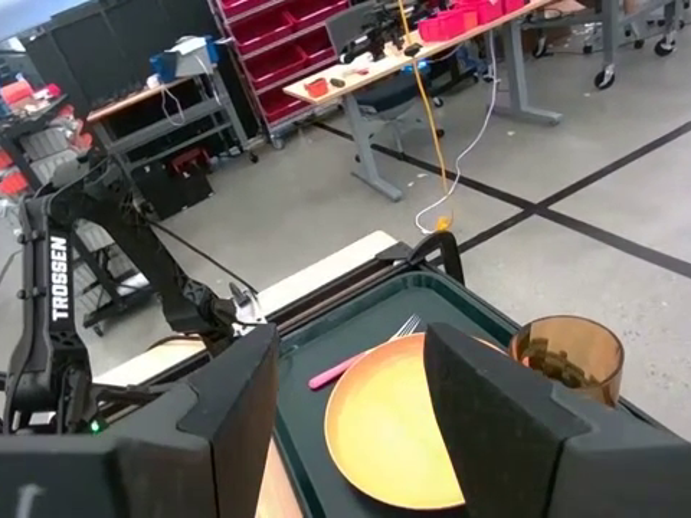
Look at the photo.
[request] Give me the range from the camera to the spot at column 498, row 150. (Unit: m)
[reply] 3.17 meters
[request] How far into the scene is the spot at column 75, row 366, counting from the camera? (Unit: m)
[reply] 0.46 meters
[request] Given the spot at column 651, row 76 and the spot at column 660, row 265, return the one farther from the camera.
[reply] the spot at column 651, row 76
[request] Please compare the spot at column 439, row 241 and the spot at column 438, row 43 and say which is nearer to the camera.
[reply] the spot at column 439, row 241
